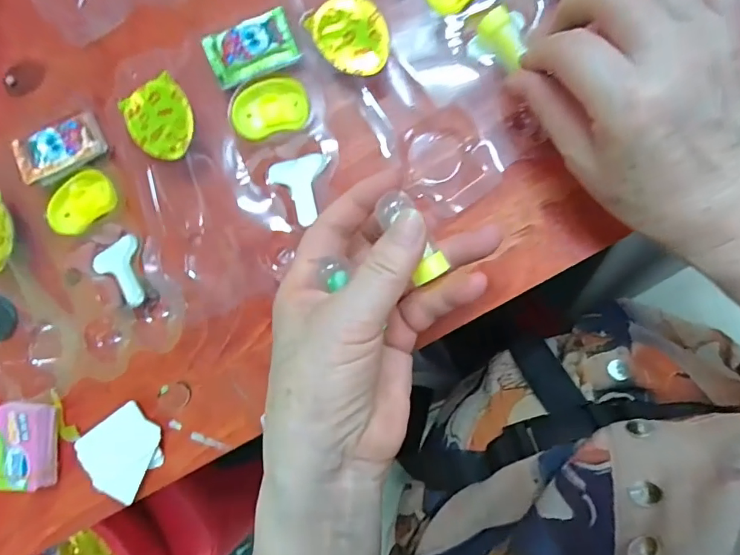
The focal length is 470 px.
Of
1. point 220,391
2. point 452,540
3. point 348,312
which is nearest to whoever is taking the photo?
point 348,312

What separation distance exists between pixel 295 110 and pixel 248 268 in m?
0.104

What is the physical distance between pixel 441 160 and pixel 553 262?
91mm

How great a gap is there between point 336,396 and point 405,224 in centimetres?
7.8

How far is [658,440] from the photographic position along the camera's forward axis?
22.0 cm

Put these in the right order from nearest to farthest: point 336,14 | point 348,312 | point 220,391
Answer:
point 348,312
point 336,14
point 220,391

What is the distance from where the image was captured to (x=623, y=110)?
198mm

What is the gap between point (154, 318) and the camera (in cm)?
29.3

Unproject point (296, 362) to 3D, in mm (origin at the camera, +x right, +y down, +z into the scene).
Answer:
(-31, 35, 195)

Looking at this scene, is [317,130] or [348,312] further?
[317,130]

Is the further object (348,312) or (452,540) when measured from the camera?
(452,540)

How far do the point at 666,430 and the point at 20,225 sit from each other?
391mm

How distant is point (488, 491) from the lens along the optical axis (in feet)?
0.822

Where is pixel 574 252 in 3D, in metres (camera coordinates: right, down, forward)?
(0.121, -0.015, 0.278)

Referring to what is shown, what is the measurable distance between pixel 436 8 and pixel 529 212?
133 millimetres

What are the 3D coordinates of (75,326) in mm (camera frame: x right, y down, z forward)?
(-185, 31, 295)

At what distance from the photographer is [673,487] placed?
19.9 centimetres

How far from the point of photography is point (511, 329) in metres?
0.602

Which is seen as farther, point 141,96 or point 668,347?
point 668,347

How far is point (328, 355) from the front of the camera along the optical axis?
0.189 metres

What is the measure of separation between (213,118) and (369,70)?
0.336 ft

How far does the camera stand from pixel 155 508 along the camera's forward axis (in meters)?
0.607

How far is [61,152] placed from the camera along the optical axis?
301mm
